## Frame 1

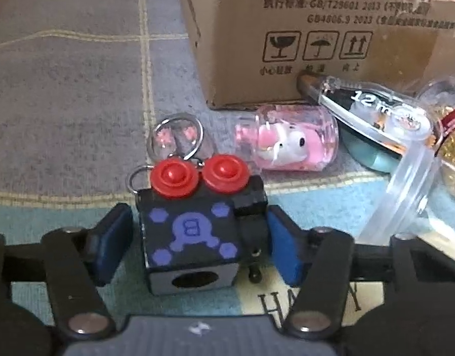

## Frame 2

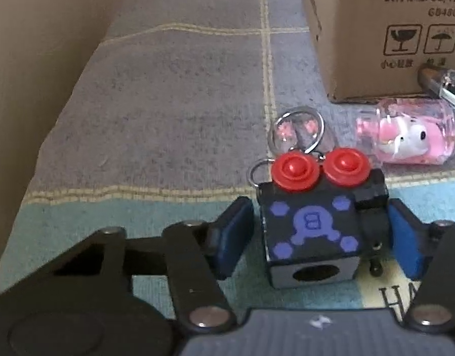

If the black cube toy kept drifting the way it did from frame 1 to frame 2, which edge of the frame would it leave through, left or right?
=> right
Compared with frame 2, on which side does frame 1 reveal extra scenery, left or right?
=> right
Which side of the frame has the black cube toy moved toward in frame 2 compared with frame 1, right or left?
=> right
